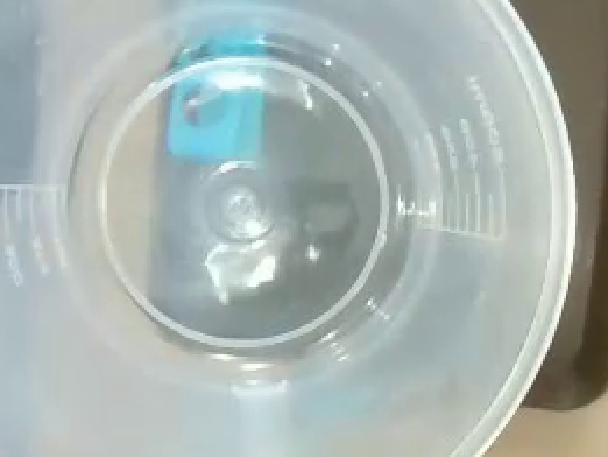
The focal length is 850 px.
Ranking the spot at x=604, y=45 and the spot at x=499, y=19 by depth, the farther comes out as the spot at x=604, y=45.
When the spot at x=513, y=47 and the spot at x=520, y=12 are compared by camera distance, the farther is the spot at x=520, y=12.
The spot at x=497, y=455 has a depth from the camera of 0.523 m.
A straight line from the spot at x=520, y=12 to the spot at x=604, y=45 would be 0.055 m long.
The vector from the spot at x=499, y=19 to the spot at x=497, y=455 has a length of 0.464 m.
